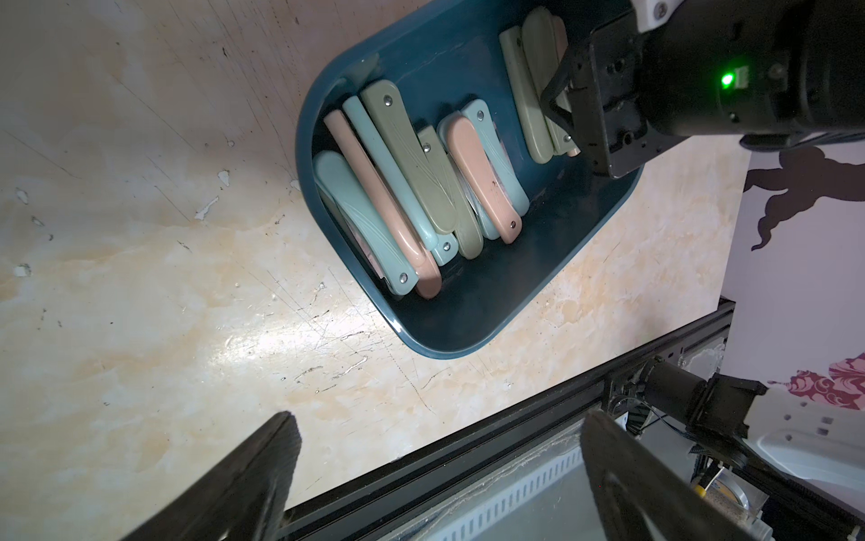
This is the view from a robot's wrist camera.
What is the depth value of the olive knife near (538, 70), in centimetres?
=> ~22.6 cm
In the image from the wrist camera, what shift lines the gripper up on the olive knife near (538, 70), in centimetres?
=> right by 7.8 cm, up by 10.6 cm
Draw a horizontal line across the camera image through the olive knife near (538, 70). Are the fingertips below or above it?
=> below
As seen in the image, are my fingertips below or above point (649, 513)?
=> above
